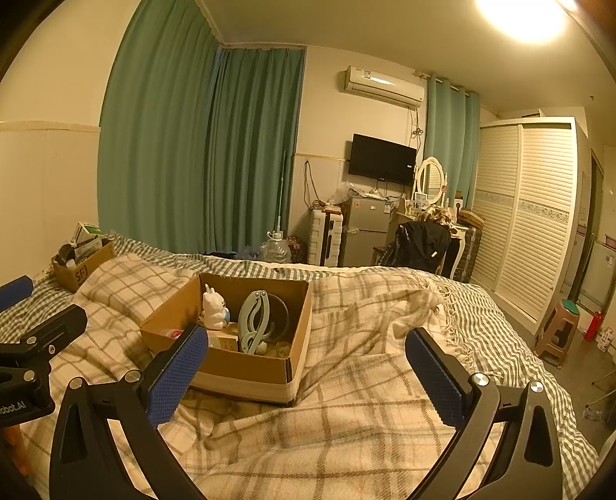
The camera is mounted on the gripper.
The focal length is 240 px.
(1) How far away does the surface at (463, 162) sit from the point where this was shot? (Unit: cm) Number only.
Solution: 227.7
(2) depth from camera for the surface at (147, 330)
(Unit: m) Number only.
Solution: 0.252
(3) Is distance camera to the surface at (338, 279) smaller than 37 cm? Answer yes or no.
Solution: no
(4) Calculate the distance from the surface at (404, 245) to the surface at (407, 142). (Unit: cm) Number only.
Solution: 149.6
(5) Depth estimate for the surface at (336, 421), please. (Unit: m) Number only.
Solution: 0.185
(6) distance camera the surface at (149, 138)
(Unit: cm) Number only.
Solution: 110.6
